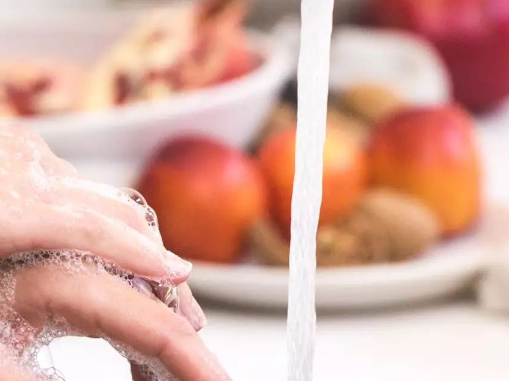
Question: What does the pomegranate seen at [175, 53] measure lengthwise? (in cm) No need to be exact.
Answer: 11

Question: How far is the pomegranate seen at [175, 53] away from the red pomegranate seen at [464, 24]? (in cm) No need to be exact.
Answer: 22

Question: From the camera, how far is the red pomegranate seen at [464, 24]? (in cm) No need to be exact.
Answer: 121

